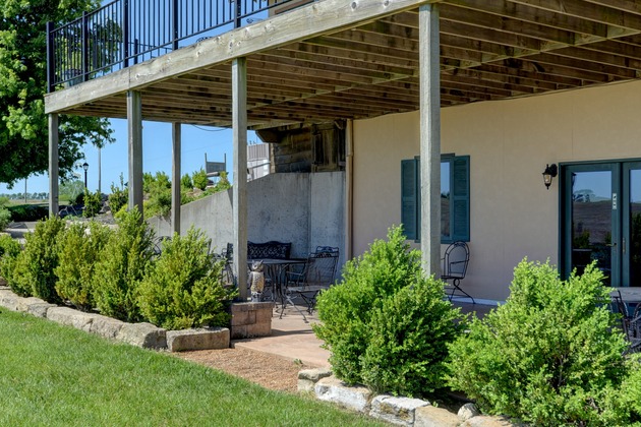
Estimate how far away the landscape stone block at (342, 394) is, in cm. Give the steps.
Endpoints: (315, 384), (369, 403)
Real span ≈ 38.1 cm
Span in the image = √((369 − 315)² + (403 − 384)²) = 57 px
Focal length ≈ 770 px
Distance from the camera = focal length × real span / span in the image = 770 × 38.1 / 57 = 514.7 cm
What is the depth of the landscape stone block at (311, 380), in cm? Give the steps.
Endpoints: (297, 374), (331, 374)
Real span ≈ 24.0 cm
Span in the image = 331 − 297 = 34 px
Distance from the camera = focal length × real span / span in the image = 770 × 24.0 / 34 = 543.5 cm
